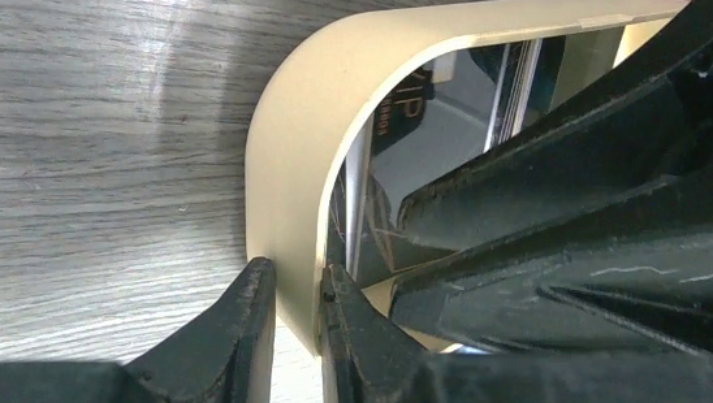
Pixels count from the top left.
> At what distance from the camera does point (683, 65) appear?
123mm.
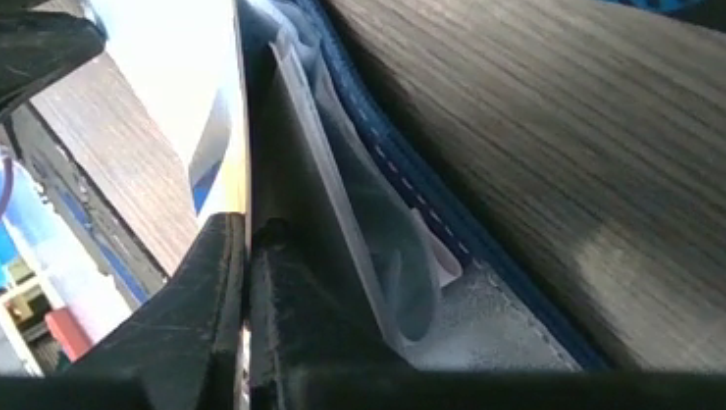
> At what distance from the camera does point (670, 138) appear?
91mm.
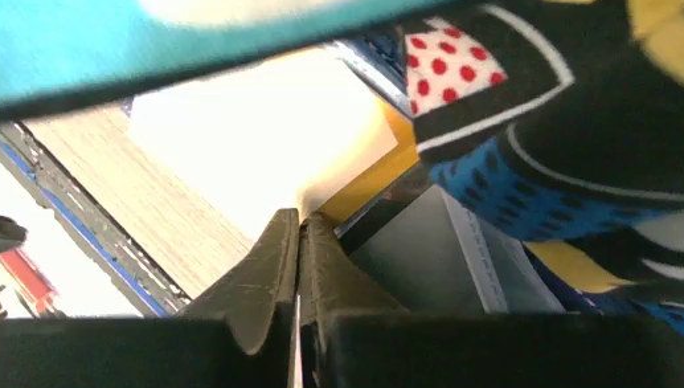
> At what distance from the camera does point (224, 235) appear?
214mm.
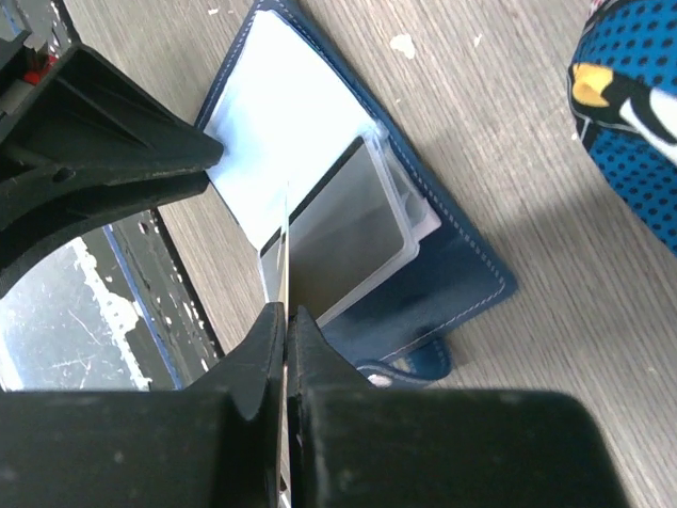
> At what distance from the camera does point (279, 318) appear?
125mm.
